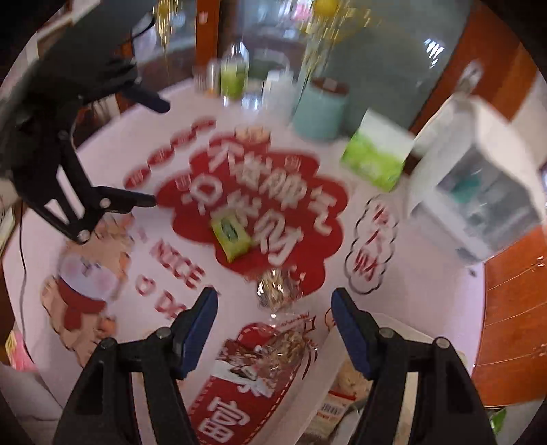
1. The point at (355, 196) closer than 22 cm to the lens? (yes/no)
No
